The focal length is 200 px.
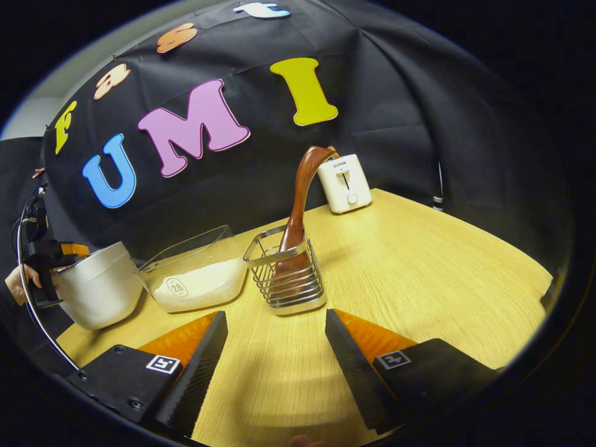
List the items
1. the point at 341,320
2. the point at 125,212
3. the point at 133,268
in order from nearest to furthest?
the point at 341,320, the point at 133,268, the point at 125,212

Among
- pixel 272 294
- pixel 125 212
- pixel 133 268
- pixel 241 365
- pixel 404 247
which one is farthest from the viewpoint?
pixel 125 212

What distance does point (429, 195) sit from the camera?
2.106ft

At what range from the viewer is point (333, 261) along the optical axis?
13.47 inches

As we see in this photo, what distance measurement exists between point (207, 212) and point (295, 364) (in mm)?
673

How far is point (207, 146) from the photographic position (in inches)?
22.77

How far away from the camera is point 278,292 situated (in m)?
0.218

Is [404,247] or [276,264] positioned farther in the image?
[404,247]

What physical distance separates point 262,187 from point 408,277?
57.6 centimetres

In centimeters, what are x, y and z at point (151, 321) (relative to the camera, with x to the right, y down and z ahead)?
(-29.9, 23.6, 29.0)

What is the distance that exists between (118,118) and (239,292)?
0.842 m

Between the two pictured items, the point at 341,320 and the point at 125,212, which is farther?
the point at 125,212

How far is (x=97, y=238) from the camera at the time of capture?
2.053 feet

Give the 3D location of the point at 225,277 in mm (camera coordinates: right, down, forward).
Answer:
(-118, 101, 308)

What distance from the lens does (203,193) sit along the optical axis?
658mm

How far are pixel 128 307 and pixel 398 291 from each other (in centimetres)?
54.1

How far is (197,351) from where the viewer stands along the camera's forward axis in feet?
0.251

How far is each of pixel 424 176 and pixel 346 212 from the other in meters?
0.368

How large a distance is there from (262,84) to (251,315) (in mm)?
717

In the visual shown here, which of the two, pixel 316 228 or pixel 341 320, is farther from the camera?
pixel 316 228

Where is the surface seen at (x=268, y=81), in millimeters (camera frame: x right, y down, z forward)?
(-72, -534, 504)

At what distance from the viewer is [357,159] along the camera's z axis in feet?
1.734

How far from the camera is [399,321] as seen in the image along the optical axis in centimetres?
16.6
